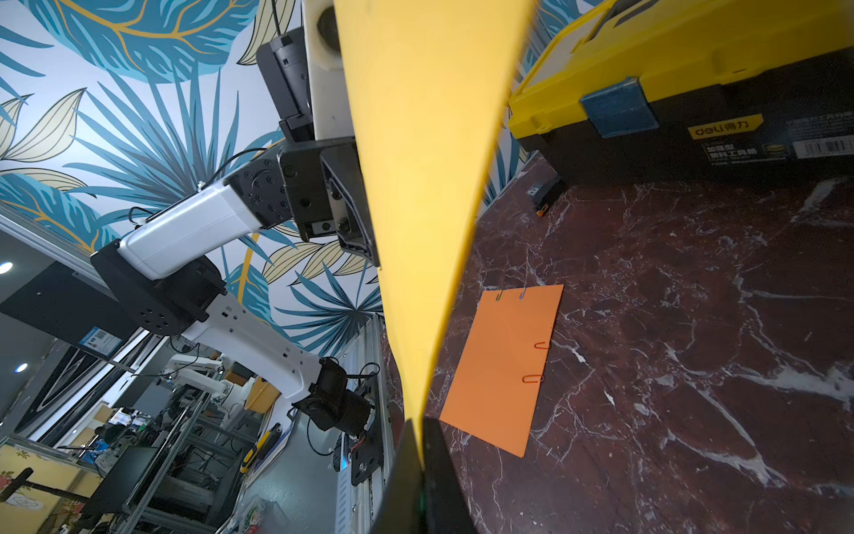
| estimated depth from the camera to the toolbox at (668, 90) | 10.7 inches. |
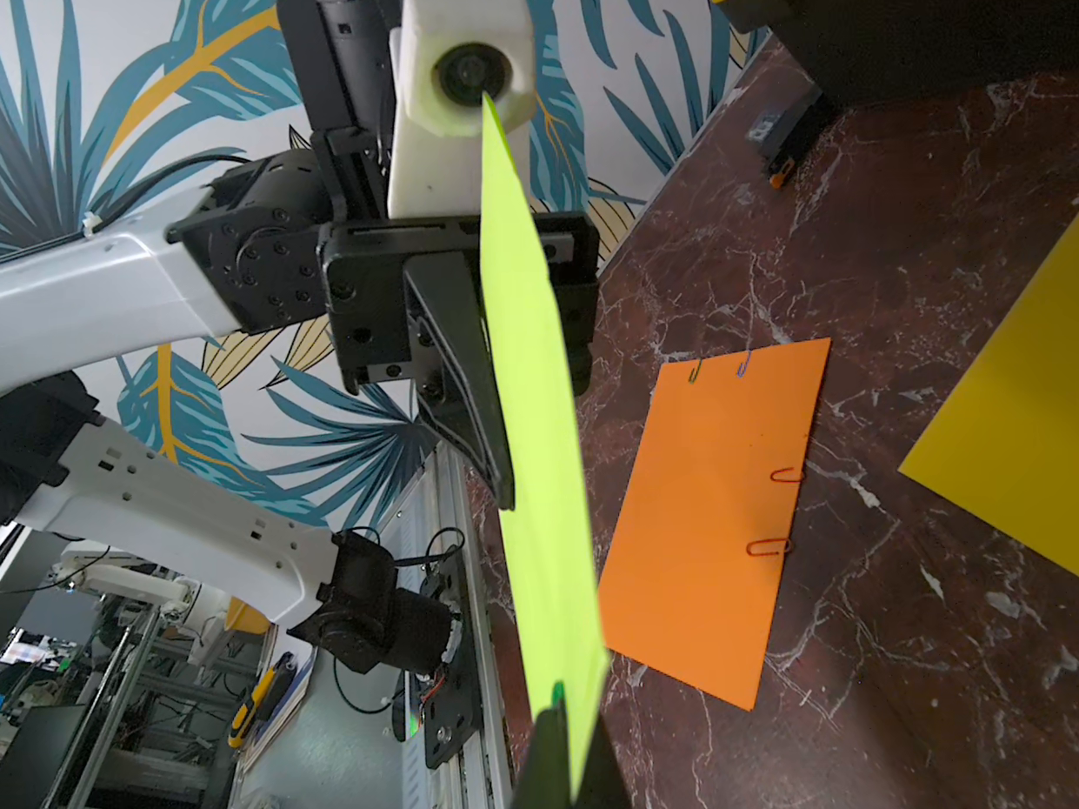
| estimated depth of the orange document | 14.7 inches. |
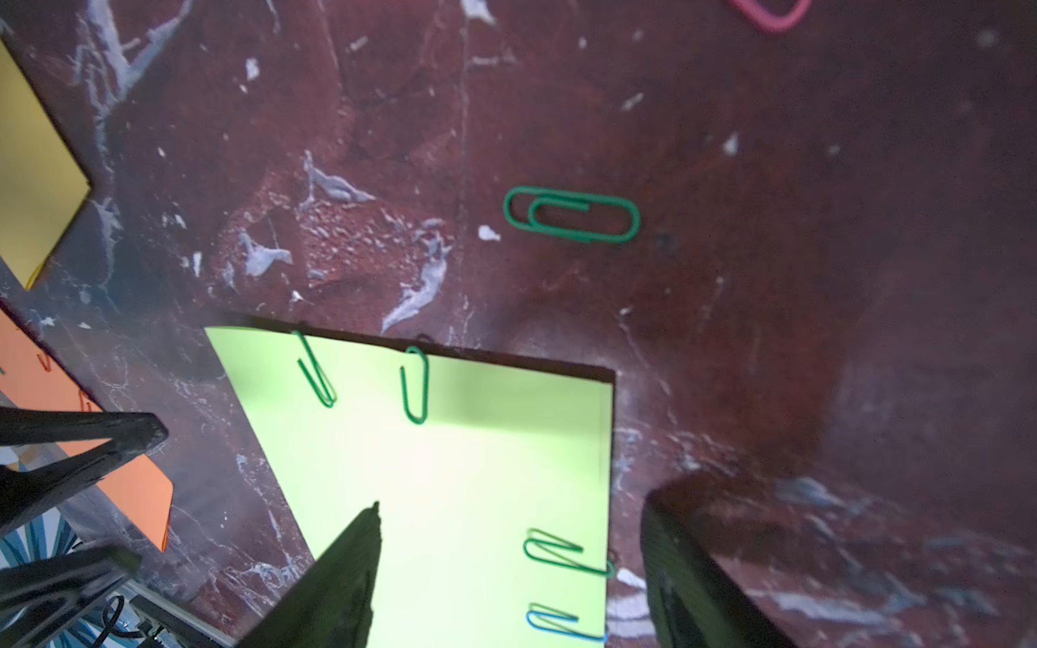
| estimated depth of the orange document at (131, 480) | 11.1 inches. |
